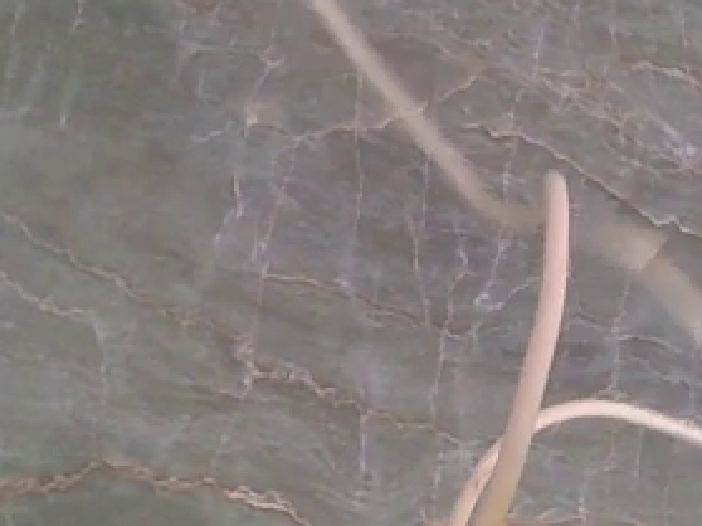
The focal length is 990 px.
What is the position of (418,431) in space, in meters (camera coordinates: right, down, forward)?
(0.016, 0.038, 0.224)

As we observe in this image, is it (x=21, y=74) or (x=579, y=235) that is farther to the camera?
(x=579, y=235)

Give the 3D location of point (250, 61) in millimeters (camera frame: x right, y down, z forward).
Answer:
(-23, -47, 233)

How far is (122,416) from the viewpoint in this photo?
0.21 m

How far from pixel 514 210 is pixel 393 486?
7.3 centimetres

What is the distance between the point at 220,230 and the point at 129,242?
2.0 centimetres

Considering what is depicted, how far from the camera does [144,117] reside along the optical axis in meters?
0.22

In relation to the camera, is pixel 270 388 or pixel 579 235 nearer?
pixel 270 388

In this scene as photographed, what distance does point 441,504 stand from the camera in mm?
222

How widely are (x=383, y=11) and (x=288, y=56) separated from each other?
28 millimetres

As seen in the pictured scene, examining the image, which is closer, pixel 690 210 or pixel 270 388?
pixel 270 388

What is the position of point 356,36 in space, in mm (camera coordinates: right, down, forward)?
(1, -55, 241)

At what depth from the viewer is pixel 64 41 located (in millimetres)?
222

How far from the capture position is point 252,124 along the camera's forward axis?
23.0 cm

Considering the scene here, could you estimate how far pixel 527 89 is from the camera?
0.821 ft

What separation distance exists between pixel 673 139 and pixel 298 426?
126mm

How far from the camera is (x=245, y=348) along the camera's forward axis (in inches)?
8.60

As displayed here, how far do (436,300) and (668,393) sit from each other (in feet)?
0.21

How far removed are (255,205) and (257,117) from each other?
21 millimetres

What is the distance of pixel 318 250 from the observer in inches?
8.94

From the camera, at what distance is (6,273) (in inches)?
8.24
